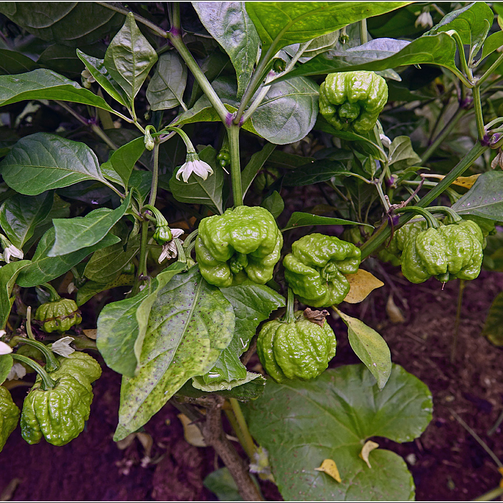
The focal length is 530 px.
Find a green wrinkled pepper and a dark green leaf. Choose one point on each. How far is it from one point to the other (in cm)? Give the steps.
Green wrinkled pepper: at (61, 401), depth ~ 24.1 cm
Dark green leaf: at (25, 91), depth ~ 21.7 cm
Gap in the image plane ~ 13.5 cm
Depth gap = 24.1 - 21.7 = 2.4 cm
Distance = sqrt(gap in the image plane**2 + depth gap**2) = sqrt(13.5**2 + 2.4**2) = 13.7 cm
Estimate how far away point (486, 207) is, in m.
0.267
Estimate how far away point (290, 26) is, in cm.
20.8
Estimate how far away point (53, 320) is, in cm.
27.3
